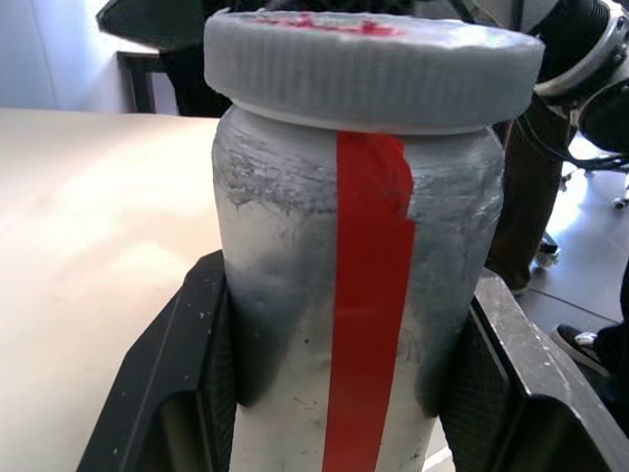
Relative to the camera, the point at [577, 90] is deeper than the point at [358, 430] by 8.6 inches.
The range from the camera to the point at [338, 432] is 2.9 inches.
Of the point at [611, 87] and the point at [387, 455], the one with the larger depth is the point at [611, 87].
